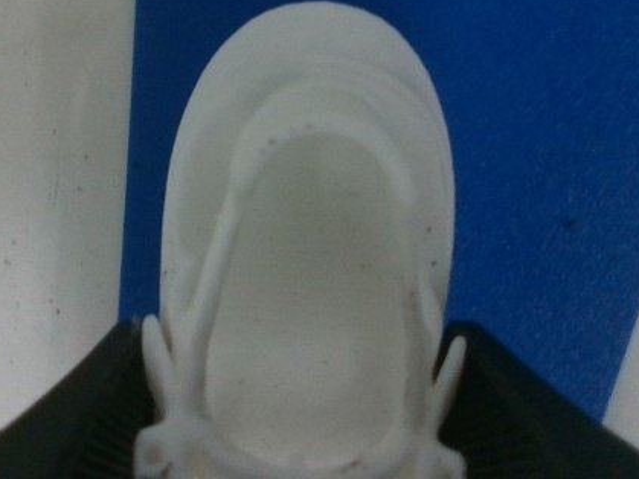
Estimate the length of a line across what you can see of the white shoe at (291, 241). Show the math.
True size ≈ 5.4 cm
Endpoints: (163, 241), (452, 241)
Size in pixels = 452 − 163 = 289 px
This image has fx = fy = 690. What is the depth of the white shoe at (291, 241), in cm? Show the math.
Distance from the camera = focal length × true size / size in pixels = 690 × 5.4 / 289 = 12.9 cm
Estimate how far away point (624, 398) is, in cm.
12.7
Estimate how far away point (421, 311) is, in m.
0.13
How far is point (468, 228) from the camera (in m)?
0.13
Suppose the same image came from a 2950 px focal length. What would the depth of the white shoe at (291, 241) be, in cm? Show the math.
Distance from the camera = focal length × true size / size in pixels = 2950 × 5.4 / 289 = 55.1 cm
